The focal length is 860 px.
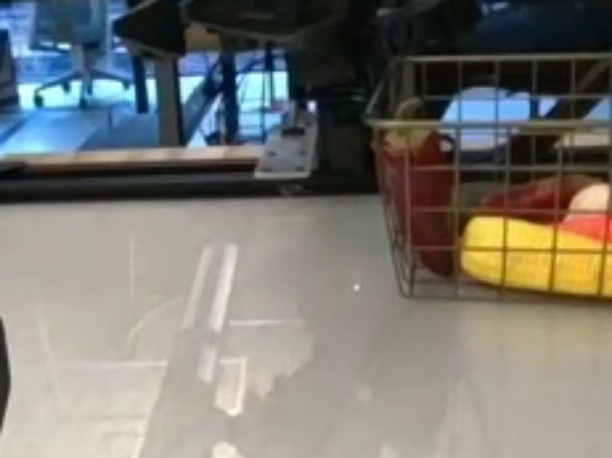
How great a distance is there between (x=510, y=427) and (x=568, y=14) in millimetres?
2110

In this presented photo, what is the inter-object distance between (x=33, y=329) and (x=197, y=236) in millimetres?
175

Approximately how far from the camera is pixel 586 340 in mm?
499

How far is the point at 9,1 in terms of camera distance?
3793 millimetres

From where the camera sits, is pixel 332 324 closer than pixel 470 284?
Yes

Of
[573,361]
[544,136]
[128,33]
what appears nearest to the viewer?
[573,361]

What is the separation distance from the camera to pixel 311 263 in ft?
2.018

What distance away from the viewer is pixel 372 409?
0.440m

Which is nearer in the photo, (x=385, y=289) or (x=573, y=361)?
(x=573, y=361)

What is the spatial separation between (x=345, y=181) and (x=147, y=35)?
24.5 centimetres

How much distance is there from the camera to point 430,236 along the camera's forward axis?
575 millimetres

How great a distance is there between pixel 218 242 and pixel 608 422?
0.329 meters

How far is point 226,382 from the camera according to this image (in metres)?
0.469

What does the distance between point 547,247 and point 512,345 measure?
3.15 inches

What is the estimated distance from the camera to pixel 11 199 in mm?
775

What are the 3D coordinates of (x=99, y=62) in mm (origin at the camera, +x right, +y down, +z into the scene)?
(-1044, -840, 4232)

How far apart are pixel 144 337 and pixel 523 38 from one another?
1949 millimetres

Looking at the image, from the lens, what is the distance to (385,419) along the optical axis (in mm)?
429

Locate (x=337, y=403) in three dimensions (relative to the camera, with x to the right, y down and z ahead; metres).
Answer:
(0.015, 0.090, 0.446)

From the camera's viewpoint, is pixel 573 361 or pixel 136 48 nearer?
pixel 573 361

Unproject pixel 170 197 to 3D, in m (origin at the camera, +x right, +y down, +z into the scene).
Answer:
(-0.123, -0.029, 0.767)

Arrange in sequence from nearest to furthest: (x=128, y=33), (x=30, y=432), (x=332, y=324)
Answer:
(x=30, y=432) → (x=332, y=324) → (x=128, y=33)

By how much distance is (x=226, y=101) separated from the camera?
2.764m
